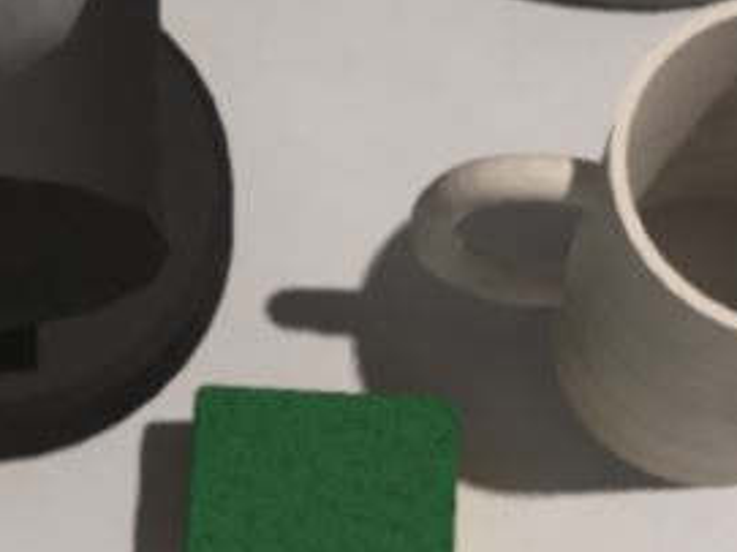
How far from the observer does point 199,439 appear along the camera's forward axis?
54.6 centimetres

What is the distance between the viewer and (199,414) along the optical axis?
0.548 meters

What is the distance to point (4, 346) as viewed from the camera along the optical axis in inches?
21.43

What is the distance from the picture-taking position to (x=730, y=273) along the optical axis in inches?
23.25

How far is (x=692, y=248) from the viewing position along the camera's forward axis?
59.2cm

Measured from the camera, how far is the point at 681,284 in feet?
1.582
